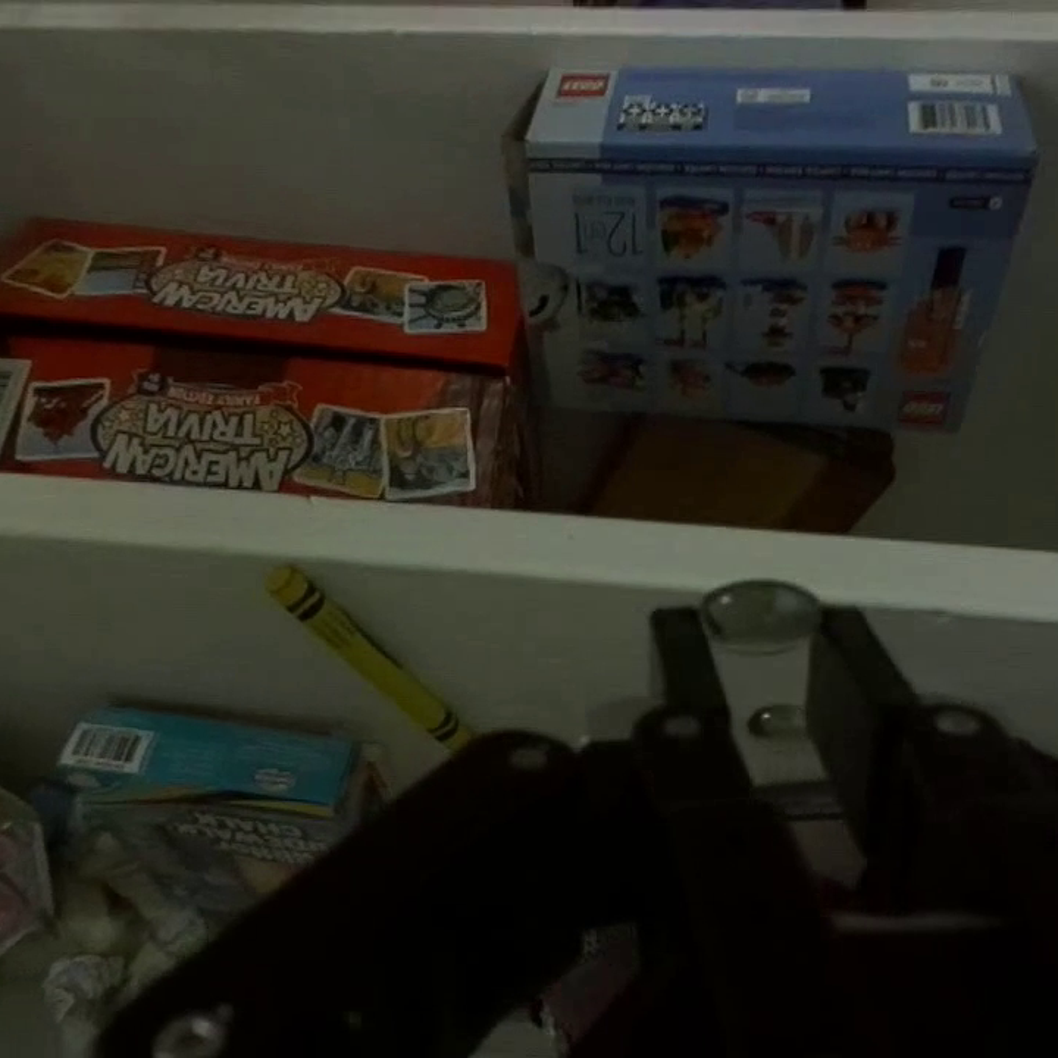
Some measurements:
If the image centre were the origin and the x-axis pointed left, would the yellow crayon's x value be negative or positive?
positive
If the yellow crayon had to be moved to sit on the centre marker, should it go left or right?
right
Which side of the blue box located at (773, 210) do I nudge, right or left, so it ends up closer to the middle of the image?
right
